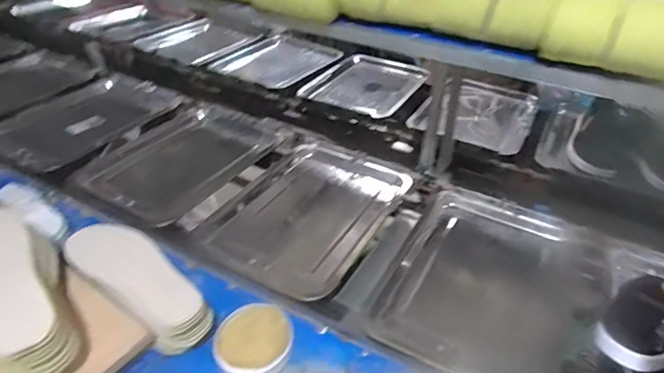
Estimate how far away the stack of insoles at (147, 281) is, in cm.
64.7
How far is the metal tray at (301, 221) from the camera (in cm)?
80.4
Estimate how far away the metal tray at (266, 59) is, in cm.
133.1
